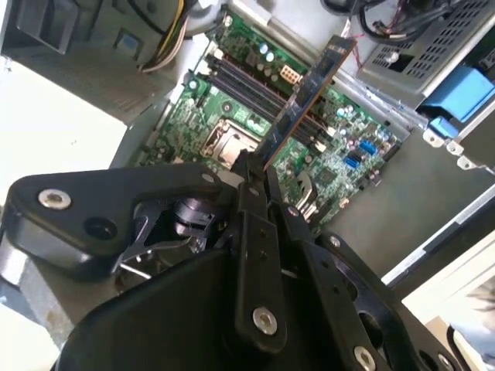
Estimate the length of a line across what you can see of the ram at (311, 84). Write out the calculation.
Actual span ≈ 6.9 cm
Edges: (260, 157), (346, 37)
Span in the image = √((346 - 260)² + (157 - 37)²) = 148 px
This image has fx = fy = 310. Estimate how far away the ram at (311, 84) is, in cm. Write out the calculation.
Distance = focal length · actual span / span in the image = 310 · 6.9 / 148 = 14.5 cm
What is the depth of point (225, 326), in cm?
6.3
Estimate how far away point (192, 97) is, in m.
0.335
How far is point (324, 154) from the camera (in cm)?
36.7
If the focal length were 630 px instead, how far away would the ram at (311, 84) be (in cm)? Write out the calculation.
Distance = focal length · actual span / span in the image = 630 · 6.9 / 148 = 29.4 cm
